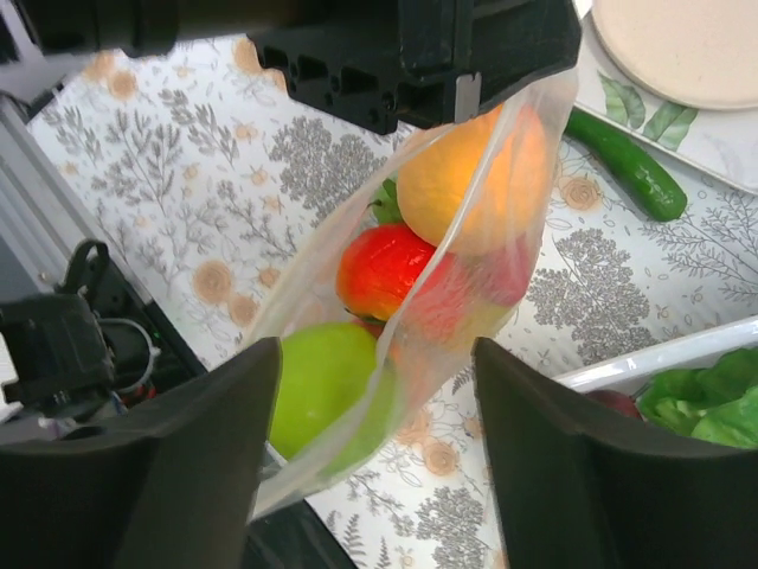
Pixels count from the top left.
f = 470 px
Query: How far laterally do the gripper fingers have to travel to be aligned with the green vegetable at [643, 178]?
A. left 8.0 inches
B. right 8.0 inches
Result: B. right 8.0 inches
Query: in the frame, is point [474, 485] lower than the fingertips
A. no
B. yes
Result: B. yes
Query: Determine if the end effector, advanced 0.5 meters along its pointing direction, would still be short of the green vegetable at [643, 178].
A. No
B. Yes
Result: A. No
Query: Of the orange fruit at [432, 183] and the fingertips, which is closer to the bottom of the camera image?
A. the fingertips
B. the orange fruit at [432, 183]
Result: A. the fingertips
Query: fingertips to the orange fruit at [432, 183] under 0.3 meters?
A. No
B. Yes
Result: B. Yes
